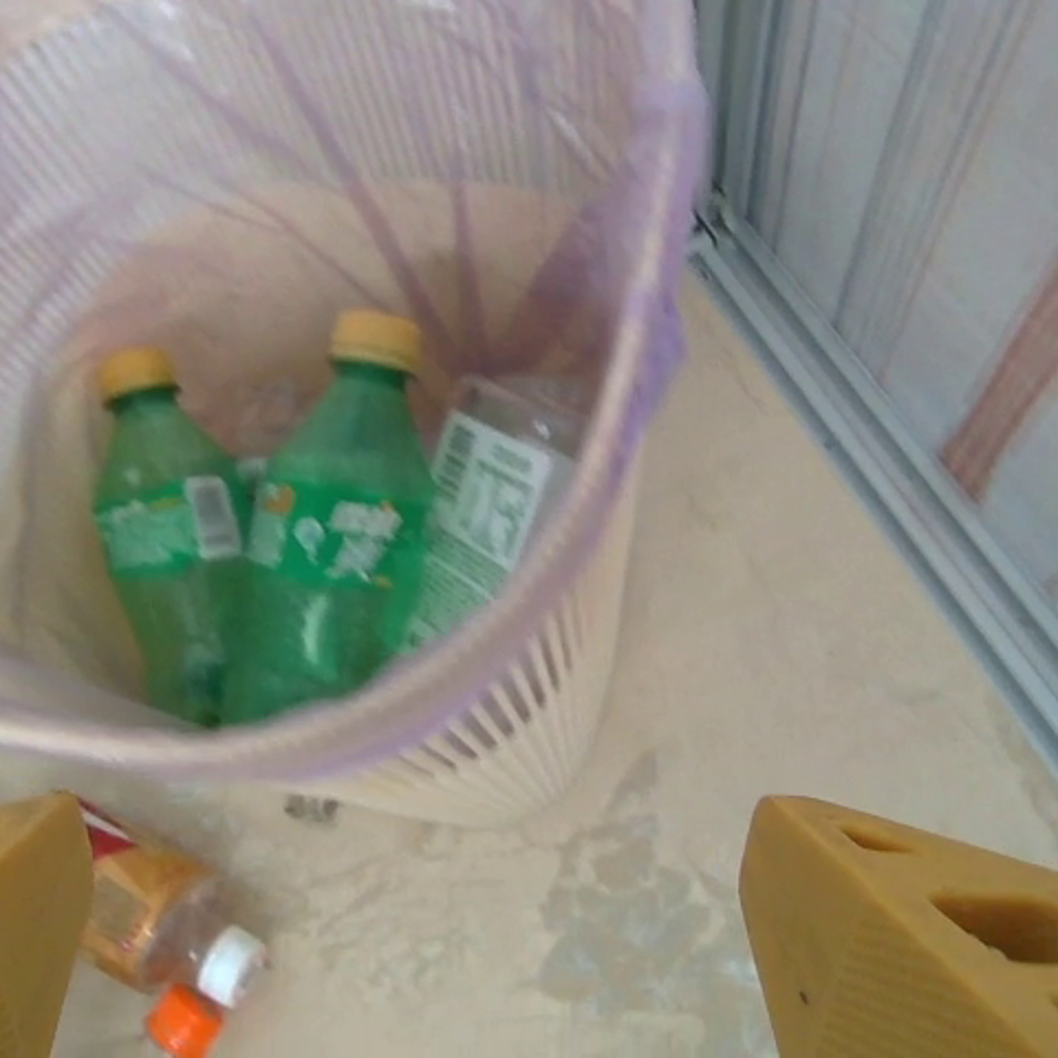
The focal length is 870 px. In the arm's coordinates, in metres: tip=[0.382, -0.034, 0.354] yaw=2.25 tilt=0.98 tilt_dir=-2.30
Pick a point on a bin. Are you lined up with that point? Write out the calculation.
Bin: pixel (481, 761)
Where the gripper would land if lowered vertically: (599, 952)
Offset right in the image ≈ -0.016 m
Offset up in the image ≈ 0.040 m
Image right, in the arm's axes = (cos(yaw), sin(yaw)) = (cos(2.25), sin(2.25)) = (-0.628, 0.778)
Image up, in the arm's axes = (-sin(yaw), cos(yaw)) = (-0.778, -0.628)
Move = offset right · image right + offset up · image up = -0.016 · (-0.628, 0.778) + 0.040 · (-0.778, -0.628) = (-0.021, -0.038) m
New position = tip + move = (0.382, -0.034) + (-0.021, -0.038) = (0.361, -0.072) m
Distance to move = √((-0.021)² + (-0.038)²) = 0.043 m
Lined up (within 0.02 m)? 0.043 ≥ 0.02, so no
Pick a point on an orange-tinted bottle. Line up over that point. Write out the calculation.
Orange-tinted bottle: pixel (159, 904)
Where the gripper would land if lowered vertically: (599, 952)
Offset right in the image ≈ -0.188 m
Offset up in the image ≈ 0.017 m
Image right, in the arm's axes = (cos(yaw), sin(yaw)) = (cos(2.25), sin(2.25)) = (-0.628, 0.778)
Image up, in the arm's axes = (-sin(yaw), cos(yaw)) = (-0.778, -0.628)
Move = offset right · image right + offset up · image up = -0.188 · (-0.628, 0.778) + 0.017 · (-0.778, -0.628) = (0.105, -0.157) m
New position = tip + move = (0.382, -0.034) + (0.105, -0.157) = (0.487, -0.191) m
Distance to move = √(0.105² + (-0.157)²) = 0.189 m
Already lined up (within 0.02 m)? 0.189 ≥ 0.02, so no
